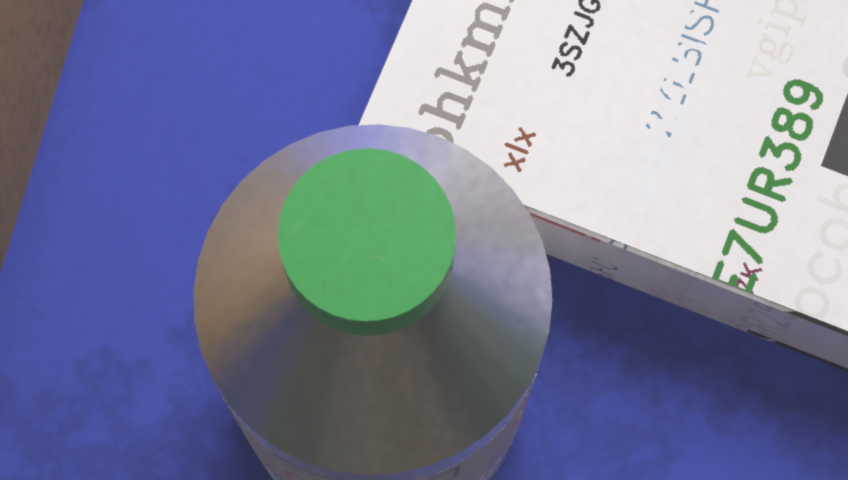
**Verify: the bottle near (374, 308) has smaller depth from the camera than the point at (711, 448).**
yes

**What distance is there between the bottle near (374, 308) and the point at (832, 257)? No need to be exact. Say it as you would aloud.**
seventeen centimetres

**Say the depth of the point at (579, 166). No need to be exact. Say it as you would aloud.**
forty-six centimetres

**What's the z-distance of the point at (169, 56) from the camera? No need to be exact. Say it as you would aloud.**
fifty centimetres

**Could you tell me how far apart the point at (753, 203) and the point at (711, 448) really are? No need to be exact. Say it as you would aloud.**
six centimetres

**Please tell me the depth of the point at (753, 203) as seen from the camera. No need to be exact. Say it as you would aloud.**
forty-six centimetres

